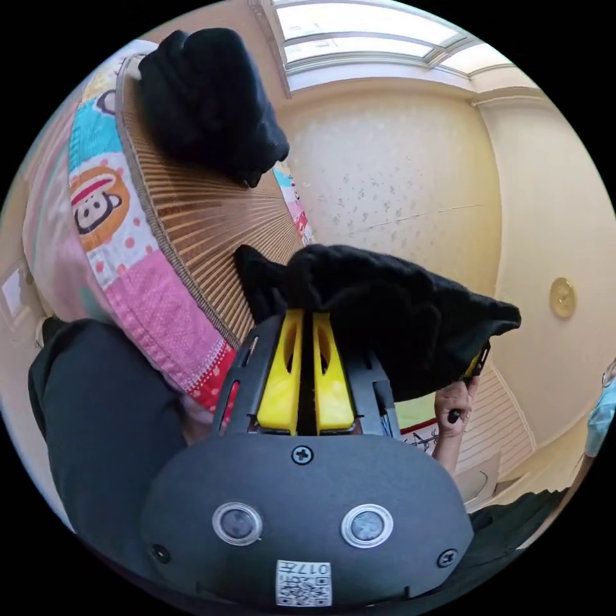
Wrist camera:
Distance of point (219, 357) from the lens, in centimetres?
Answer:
21.4 cm
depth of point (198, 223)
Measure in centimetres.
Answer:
23.9 cm
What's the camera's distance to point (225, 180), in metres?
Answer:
0.330 m
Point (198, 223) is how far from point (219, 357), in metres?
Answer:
0.214 m
